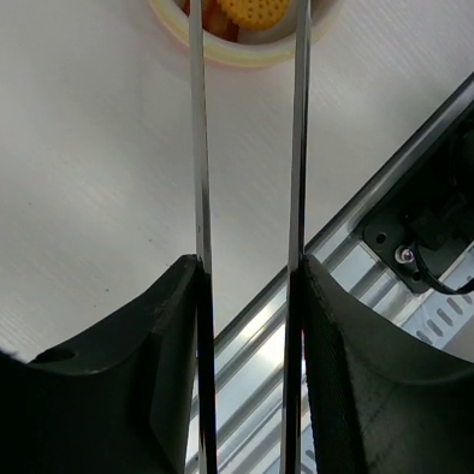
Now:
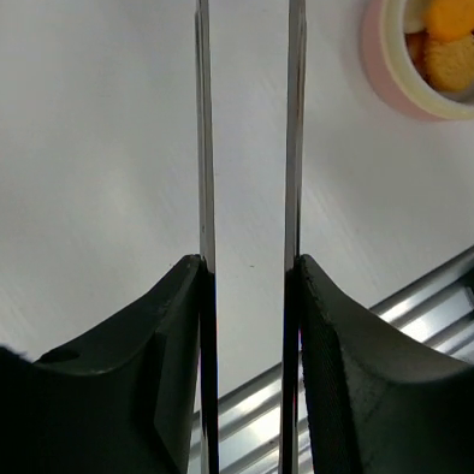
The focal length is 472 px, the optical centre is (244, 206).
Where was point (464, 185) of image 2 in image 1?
[326, 127]
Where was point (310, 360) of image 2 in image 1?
on the gripper
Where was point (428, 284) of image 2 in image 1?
[317, 248]
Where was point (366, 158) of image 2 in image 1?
[198, 131]
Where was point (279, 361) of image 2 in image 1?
hidden
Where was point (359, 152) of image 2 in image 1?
[187, 127]
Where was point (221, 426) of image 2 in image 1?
hidden
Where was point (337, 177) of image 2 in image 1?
[171, 163]
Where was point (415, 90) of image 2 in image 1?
[206, 43]
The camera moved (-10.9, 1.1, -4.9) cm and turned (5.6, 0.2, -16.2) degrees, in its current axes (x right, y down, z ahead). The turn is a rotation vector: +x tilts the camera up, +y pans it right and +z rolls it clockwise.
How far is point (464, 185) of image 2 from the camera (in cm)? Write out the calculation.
Same point in image 1: (326, 127)
Lens distortion: small
Without the rotation = (326, 127) rotated by (-5.6, -0.2, 16.2) degrees = (336, 199)
Parallax in x = 336 - 464 = -128 px
Pixels from centre = 336 - 244 = 92 px
Depth = (focal length * move right - pixels from centre * move ahead) / parallax = (472 * (-10.9) - 92 * (-4.9)) / (-128) = (-5144.8 - (-450.8)) / (-128) = -4694 / (-128) = 36.7 cm
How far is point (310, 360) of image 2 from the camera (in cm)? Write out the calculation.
Same point in image 1: it moves with the camera, so can't triangulate
Depth ~ 11.4 cm
